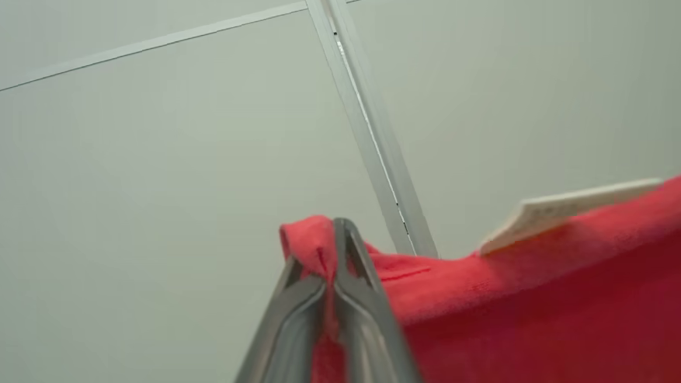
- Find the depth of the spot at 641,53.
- 84.5 cm.
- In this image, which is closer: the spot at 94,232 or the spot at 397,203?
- The spot at 94,232.
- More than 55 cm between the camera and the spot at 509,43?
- Yes.
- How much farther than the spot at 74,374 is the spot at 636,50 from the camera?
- 29.6 cm.
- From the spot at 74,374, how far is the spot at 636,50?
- 124.8 cm.
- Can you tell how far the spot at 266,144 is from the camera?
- 67.2 cm.
